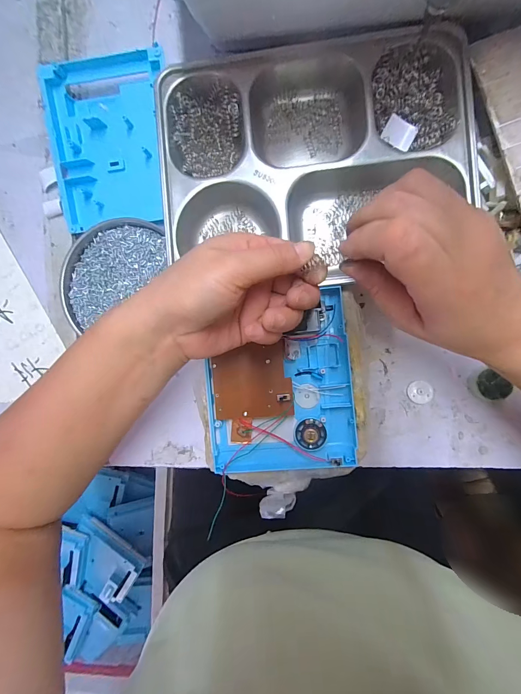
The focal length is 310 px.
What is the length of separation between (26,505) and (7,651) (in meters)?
0.080

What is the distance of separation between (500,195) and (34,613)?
48.2 cm

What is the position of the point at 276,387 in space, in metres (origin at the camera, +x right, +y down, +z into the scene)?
(0.014, 0.038, 0.292)

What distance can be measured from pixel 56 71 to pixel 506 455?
0.583 metres

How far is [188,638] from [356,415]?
203mm

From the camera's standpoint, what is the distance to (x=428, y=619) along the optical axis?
0.194 m

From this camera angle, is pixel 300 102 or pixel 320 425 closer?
pixel 320 425

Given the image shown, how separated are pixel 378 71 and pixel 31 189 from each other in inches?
14.56

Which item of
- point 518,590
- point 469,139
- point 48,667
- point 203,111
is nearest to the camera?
point 48,667

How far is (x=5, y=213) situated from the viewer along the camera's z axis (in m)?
0.348

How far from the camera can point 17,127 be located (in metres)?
0.343

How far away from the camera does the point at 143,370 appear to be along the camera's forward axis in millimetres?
213

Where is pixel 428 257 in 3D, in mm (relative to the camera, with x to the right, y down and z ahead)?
(79, -42, 147)

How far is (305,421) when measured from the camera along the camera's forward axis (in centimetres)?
29.2

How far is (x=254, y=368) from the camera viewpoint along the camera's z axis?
0.293m

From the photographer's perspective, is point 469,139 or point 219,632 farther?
point 469,139

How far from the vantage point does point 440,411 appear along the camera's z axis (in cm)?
31.7

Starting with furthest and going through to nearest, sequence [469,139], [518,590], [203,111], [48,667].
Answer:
[518,590], [203,111], [469,139], [48,667]

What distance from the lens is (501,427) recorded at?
1.007 feet

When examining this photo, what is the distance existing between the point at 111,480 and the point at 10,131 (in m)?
0.626

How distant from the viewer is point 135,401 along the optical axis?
0.225m

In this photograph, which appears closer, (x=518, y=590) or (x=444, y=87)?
(x=444, y=87)

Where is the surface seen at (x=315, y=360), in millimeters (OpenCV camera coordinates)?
(53, 13, 298)
